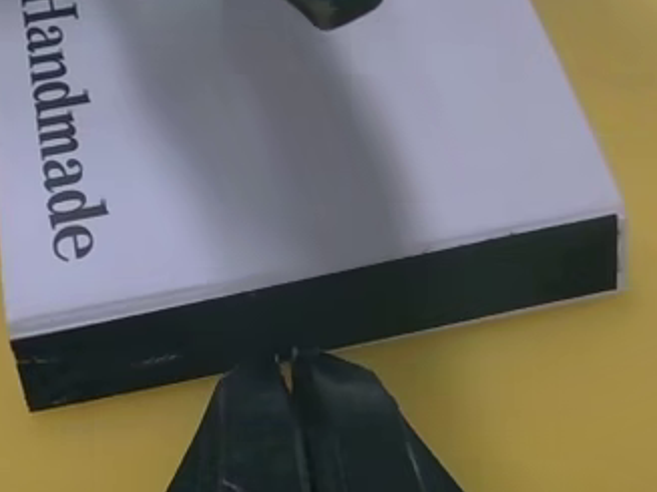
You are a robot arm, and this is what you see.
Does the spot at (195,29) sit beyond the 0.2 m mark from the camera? Nope.
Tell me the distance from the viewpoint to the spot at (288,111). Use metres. 0.11 m.
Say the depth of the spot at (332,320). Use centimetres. 11 cm.
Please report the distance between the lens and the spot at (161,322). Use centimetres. 10 cm.
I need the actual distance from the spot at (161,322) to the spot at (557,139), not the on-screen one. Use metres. 0.06 m.
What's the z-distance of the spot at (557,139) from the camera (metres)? 0.12 m.
